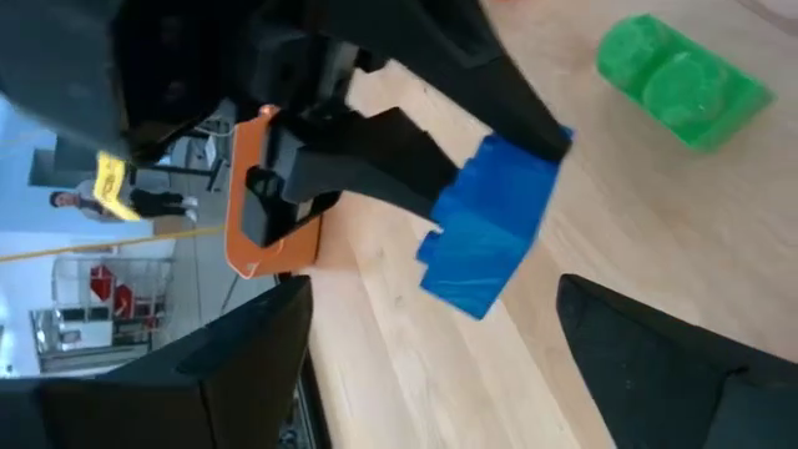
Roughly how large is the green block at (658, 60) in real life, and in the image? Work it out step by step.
Actual span ≈ 6.5 cm
Edges: (615, 25), (740, 126)
Span in pixels = √((740 - 615)² + (126 - 25)²) = 161 px
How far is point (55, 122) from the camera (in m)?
0.10
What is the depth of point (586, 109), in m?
0.22
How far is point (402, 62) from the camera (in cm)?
11.3
